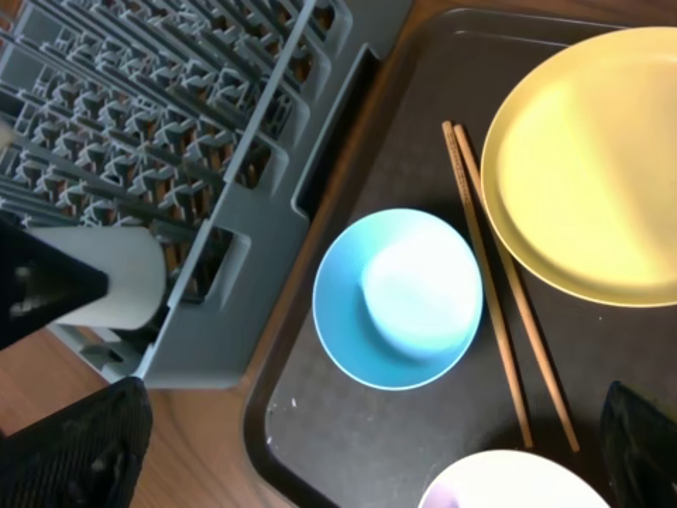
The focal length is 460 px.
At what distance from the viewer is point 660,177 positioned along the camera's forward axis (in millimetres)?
279

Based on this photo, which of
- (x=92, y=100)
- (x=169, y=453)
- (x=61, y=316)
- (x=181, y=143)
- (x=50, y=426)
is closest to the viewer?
(x=50, y=426)

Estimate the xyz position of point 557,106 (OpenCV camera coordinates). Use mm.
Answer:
(156, -105, 314)

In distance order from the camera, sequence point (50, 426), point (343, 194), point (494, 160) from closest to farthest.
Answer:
1. point (50, 426)
2. point (494, 160)
3. point (343, 194)

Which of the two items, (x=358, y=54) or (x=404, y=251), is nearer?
(x=404, y=251)

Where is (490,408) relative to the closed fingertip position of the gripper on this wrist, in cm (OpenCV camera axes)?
(9.6, 7.0, 20.7)

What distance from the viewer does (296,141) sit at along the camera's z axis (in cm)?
35.5

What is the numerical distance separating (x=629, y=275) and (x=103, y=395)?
29.6 centimetres

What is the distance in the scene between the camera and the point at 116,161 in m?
0.508

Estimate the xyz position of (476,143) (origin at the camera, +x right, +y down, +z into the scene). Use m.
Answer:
(0.106, -0.085, 0.343)

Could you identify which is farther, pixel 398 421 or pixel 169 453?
pixel 169 453

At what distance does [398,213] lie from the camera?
308mm

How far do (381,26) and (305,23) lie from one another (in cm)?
8.9

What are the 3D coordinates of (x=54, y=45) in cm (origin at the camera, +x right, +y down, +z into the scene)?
(-37.0, -27.2, 61.8)

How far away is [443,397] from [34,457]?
28.2 cm

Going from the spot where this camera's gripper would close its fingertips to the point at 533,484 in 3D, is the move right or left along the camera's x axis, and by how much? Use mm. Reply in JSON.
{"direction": "right", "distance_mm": 107}

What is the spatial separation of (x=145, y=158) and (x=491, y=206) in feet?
1.181

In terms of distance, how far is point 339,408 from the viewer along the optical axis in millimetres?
353

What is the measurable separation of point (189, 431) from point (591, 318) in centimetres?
34.7

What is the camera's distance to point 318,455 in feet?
1.162

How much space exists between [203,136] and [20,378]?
35.9 cm

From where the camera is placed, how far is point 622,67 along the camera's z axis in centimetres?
29.7

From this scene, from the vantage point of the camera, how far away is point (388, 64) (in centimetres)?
39.5

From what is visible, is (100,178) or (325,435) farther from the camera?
(100,178)

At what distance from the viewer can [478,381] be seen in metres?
0.309

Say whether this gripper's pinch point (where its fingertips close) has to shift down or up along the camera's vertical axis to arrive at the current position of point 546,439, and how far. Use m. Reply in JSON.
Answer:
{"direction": "down", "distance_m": 0.084}

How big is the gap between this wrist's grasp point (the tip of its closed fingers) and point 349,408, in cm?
26.8
